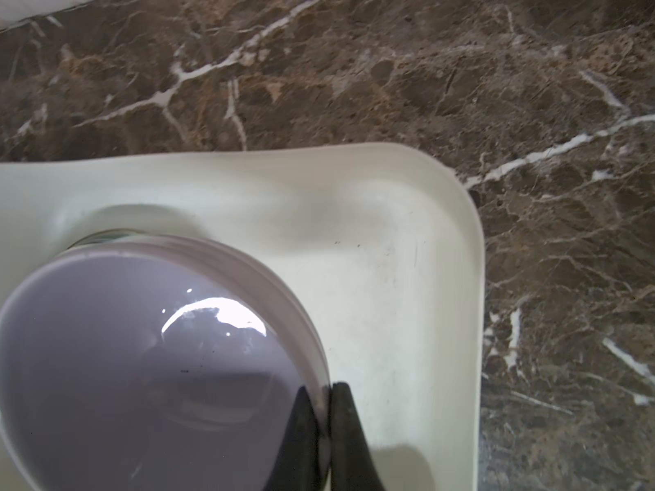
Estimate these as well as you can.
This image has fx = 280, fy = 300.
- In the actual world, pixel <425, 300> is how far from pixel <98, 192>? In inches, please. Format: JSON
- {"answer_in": 11.9}
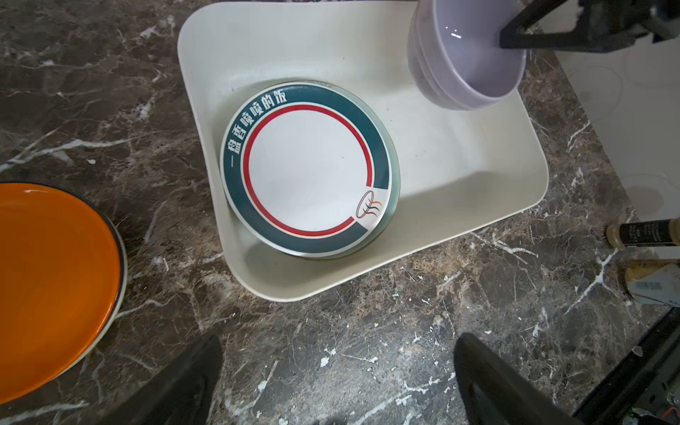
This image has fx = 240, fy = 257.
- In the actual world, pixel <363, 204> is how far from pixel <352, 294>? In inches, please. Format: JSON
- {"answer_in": 3.8}
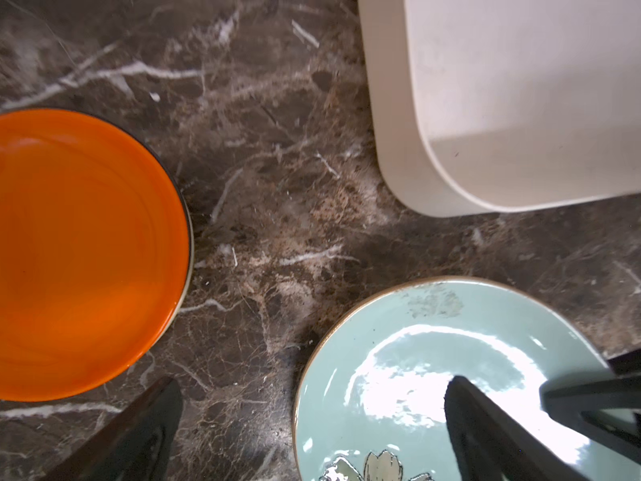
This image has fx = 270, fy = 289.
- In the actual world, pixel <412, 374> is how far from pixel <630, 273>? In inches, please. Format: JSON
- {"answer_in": 8.8}
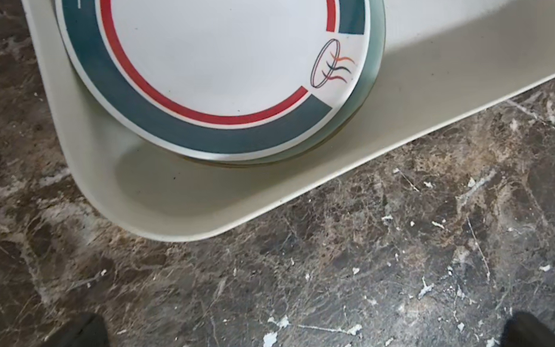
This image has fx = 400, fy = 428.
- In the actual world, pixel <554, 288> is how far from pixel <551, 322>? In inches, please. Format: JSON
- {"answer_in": 0.9}
